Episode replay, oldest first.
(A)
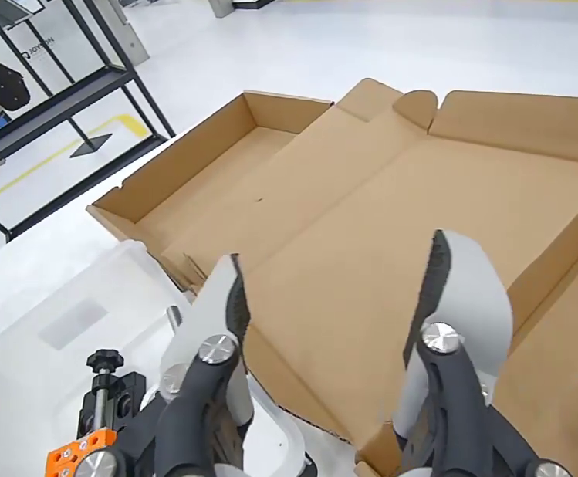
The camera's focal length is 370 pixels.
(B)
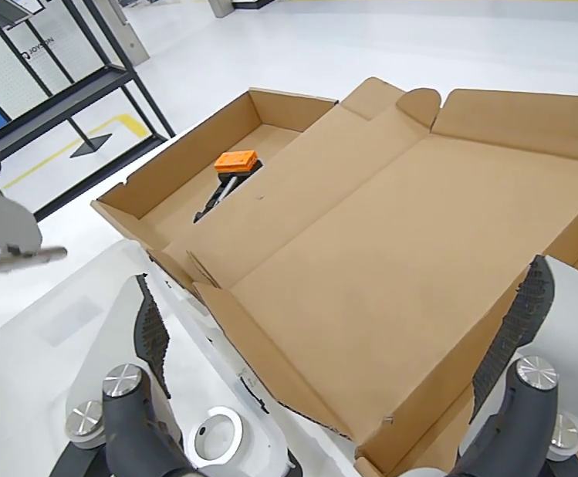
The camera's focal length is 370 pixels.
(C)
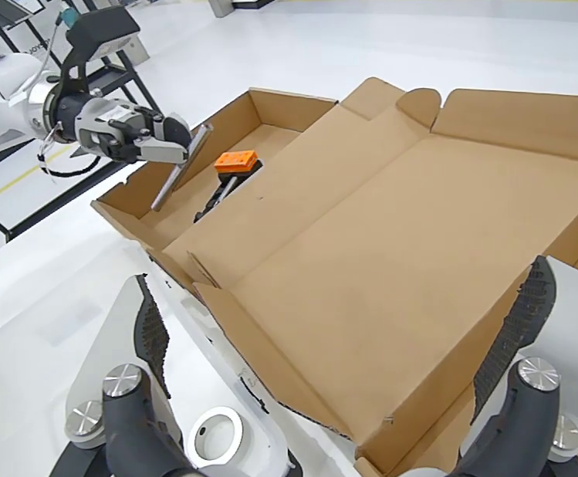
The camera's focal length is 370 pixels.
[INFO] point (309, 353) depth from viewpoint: 27.8 centimeters
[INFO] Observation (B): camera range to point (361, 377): 24.4 centimeters
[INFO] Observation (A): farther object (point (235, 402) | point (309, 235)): point (309, 235)
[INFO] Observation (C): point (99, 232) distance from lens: 64.5 centimeters
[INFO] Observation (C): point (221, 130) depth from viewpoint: 65.8 centimeters
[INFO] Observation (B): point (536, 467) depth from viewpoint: 5.7 centimeters
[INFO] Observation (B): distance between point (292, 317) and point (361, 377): 8.8 centimeters
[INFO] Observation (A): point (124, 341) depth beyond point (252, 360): 18.9 centimeters
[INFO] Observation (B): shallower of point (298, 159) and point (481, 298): point (481, 298)
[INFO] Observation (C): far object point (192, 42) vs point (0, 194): point (192, 42)
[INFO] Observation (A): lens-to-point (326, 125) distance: 50.6 centimeters
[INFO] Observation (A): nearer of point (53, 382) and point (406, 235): point (406, 235)
